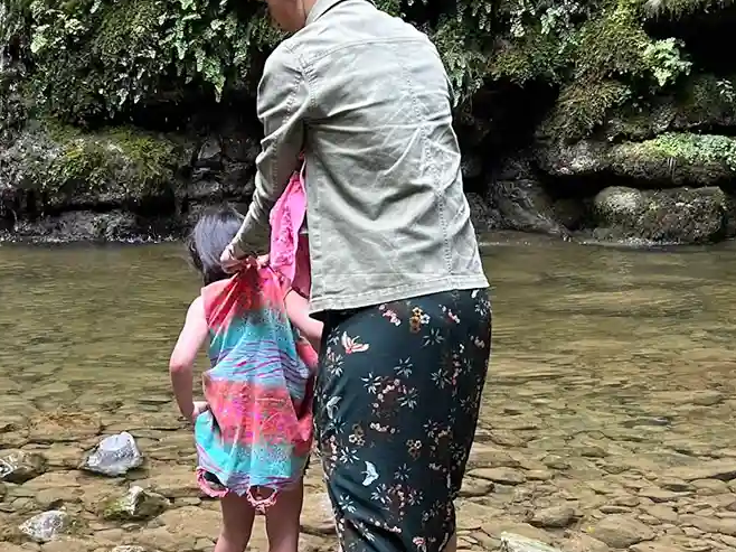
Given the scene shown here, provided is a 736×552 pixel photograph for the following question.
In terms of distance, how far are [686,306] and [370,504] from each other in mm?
5837

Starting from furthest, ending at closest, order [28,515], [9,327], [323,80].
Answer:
[9,327] > [28,515] > [323,80]

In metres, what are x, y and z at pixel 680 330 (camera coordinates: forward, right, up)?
(7.19, 1.84, -0.33)

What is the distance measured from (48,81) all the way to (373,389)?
10231 mm

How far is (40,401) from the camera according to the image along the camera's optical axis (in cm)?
533

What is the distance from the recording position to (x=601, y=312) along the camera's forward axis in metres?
7.77

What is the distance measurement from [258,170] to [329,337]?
41 centimetres

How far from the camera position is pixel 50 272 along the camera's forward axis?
9.33 meters

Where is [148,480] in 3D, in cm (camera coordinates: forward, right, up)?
(433, -83, -78)

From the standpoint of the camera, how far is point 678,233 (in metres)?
11.2

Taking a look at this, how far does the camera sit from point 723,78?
1199 cm

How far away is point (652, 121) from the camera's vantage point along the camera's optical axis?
11757mm

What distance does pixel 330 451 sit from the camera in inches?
104

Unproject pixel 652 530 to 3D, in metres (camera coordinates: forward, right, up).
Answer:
(3.96, 0.93, -0.84)

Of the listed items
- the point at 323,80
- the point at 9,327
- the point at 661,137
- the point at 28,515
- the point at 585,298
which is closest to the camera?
the point at 323,80

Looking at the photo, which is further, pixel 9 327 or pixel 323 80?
pixel 9 327

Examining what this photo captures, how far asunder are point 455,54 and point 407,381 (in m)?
9.98

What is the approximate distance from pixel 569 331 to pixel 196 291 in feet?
8.67

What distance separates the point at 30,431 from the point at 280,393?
2.20m

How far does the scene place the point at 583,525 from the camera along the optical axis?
157 inches

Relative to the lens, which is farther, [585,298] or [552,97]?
[552,97]

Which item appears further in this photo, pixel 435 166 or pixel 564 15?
pixel 564 15

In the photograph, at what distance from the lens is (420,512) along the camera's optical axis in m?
2.59
